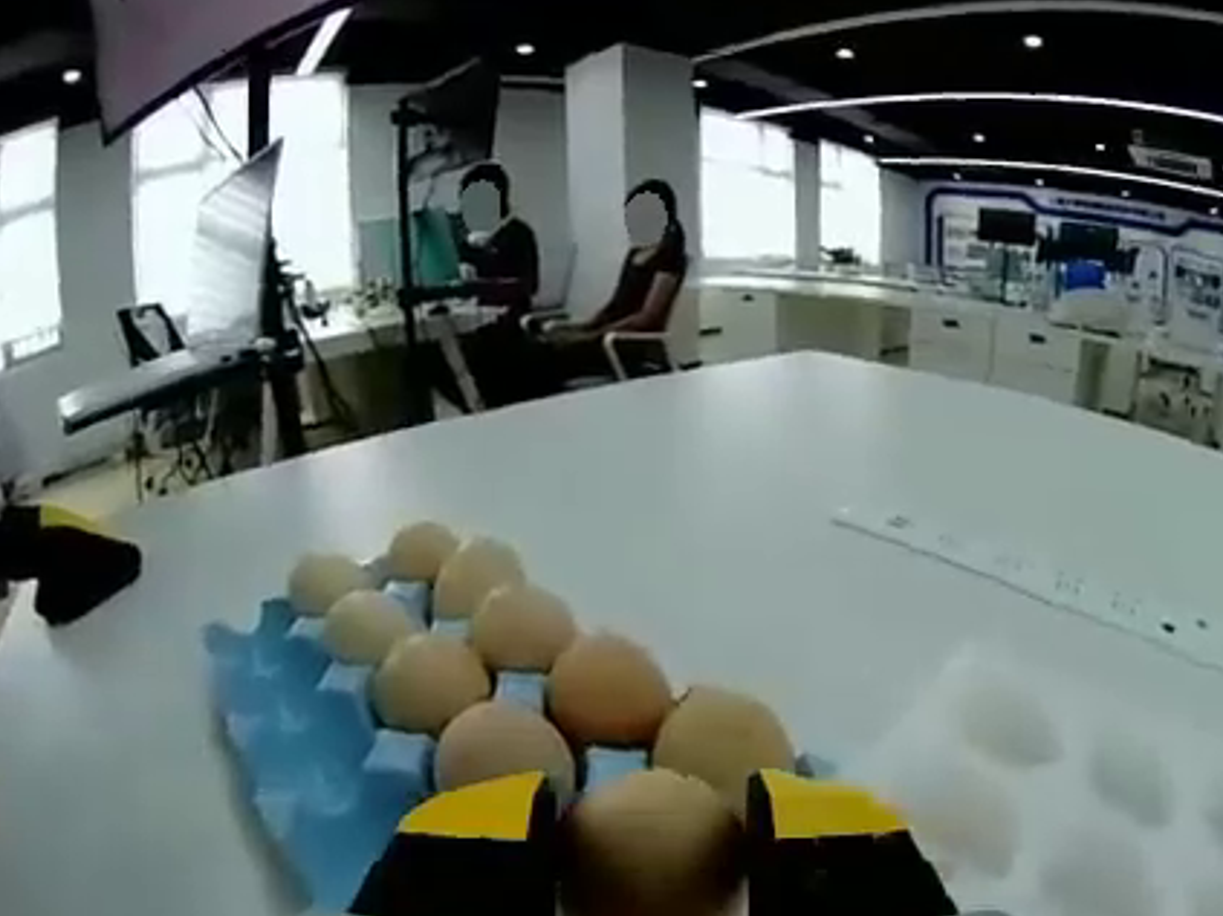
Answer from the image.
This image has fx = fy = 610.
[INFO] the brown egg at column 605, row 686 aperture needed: 4 cm
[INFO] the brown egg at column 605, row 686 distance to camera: 19 cm
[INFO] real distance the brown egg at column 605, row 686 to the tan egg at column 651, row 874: 10 cm
